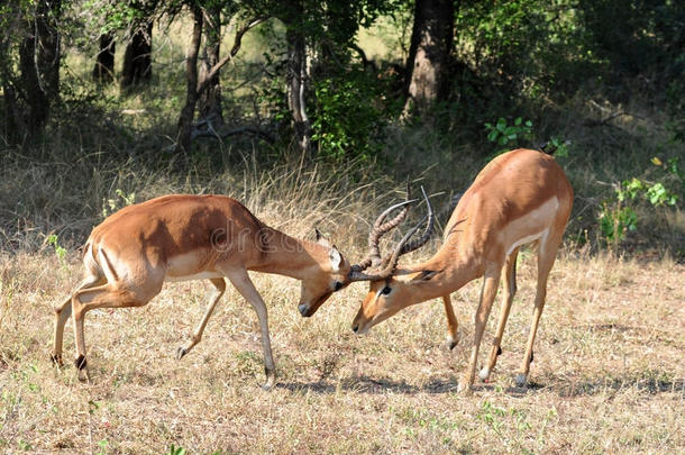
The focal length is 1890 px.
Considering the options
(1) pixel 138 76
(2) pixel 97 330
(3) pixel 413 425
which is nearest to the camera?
(3) pixel 413 425

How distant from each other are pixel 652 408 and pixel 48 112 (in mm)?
10086

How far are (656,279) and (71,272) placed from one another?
5788 millimetres

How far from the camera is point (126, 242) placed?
35.2ft

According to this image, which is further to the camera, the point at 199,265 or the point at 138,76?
the point at 138,76

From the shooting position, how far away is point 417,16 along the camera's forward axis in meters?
23.9

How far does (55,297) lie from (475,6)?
37.1 ft

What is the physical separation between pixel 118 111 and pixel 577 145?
264 inches

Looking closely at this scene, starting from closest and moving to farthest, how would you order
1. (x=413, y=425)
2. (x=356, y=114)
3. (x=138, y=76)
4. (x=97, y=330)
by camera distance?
(x=413, y=425) → (x=97, y=330) → (x=356, y=114) → (x=138, y=76)

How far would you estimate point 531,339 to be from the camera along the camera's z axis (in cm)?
1248

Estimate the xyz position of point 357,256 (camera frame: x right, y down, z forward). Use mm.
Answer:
(130, 250, 16156)

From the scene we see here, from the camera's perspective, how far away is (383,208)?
18.2 meters

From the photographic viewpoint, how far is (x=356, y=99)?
60.8 feet

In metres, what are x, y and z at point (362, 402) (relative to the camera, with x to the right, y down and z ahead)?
(0.12, 1.03, 11.15)

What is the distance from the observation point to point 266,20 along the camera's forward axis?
1992 centimetres

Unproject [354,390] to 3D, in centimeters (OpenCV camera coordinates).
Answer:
(7, 98, 1142)

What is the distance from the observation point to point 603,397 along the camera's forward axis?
11547 millimetres

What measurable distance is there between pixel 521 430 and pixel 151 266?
7.51 feet

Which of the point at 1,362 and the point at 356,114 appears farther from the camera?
the point at 356,114

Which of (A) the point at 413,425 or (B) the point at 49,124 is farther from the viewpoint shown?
(B) the point at 49,124

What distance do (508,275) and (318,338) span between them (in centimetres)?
138

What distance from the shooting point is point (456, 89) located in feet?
81.1

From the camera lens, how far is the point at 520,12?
77.5 feet
